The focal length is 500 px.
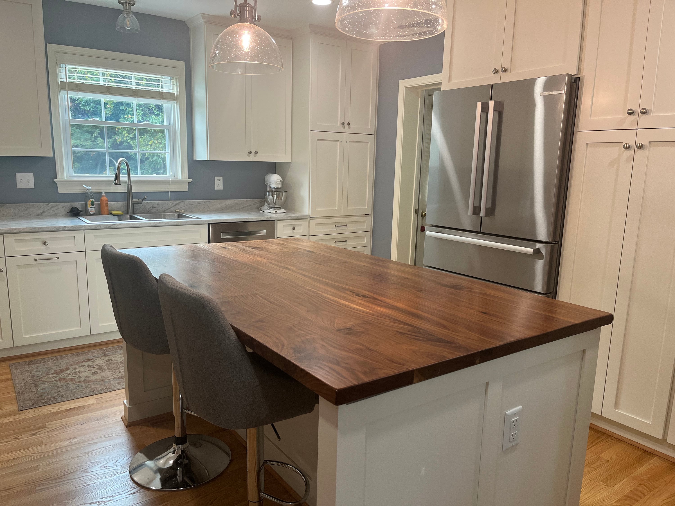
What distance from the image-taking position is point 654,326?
231cm

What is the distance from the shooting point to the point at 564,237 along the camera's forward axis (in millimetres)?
2584

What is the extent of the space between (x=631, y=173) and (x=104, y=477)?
8.90 feet

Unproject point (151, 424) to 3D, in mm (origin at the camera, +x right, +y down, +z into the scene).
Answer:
(-957, 883, 2557)

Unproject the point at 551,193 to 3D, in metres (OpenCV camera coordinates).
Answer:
(1.08, -0.30, 2.50)

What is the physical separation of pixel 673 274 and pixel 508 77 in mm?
1290

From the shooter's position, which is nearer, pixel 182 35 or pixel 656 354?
pixel 656 354

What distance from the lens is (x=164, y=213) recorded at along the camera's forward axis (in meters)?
4.26

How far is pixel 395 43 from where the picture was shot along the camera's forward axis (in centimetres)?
440

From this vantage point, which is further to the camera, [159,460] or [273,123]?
[273,123]

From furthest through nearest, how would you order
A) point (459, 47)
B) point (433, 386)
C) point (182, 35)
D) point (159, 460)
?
point (182, 35)
point (459, 47)
point (159, 460)
point (433, 386)

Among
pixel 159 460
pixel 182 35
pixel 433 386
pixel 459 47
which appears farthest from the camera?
pixel 182 35

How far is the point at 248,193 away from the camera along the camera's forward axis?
4.76 meters

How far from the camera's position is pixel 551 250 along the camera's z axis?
100 inches

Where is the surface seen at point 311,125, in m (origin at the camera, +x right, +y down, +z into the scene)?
(-0.23, -1.11, 4.30)

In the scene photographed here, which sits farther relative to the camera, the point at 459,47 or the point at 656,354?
the point at 459,47

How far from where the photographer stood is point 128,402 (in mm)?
2559

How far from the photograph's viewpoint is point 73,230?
3.35 metres

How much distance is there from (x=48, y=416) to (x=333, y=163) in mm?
2925

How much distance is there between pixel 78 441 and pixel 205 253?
1.09 meters

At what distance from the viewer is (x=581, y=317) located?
4.84 feet

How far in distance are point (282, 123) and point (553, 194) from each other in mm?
2681

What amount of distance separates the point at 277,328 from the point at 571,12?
219 centimetres
